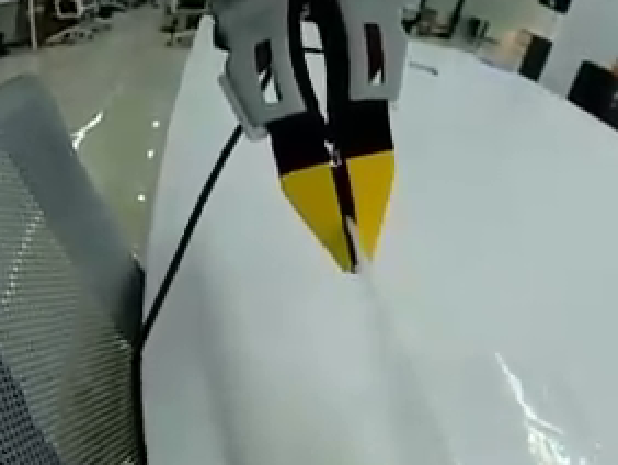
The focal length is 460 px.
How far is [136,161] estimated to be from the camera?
230.9cm

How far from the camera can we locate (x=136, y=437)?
0.221 m

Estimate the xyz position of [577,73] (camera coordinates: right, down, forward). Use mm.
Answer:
(1480, -1006, 2297)

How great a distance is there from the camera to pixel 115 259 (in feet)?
1.007

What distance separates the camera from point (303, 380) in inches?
10.21

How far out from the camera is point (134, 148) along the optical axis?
8.000 feet

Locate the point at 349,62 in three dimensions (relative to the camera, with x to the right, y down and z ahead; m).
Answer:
(0.013, -0.070, 0.185)

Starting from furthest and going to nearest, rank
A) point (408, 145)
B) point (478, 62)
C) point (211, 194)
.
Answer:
point (478, 62) > point (408, 145) > point (211, 194)

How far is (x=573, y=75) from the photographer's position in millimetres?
2427

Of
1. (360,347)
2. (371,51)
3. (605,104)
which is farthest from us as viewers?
(605,104)

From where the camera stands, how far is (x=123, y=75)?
3.533 metres

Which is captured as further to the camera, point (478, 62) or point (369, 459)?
point (478, 62)

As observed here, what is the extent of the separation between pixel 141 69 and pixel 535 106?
11.605 ft

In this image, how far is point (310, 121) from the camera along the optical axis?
0.186m

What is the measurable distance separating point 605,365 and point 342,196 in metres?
0.259

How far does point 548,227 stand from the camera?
1.579 ft

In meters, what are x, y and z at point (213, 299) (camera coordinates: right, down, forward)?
(-0.066, 0.042, 0.309)

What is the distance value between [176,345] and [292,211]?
0.182 m

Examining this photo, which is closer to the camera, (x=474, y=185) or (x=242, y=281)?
(x=242, y=281)

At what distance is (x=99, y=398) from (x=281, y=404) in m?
0.104

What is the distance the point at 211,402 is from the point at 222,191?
0.232m

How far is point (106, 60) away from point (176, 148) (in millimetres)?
4122

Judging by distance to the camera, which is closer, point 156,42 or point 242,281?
point 242,281
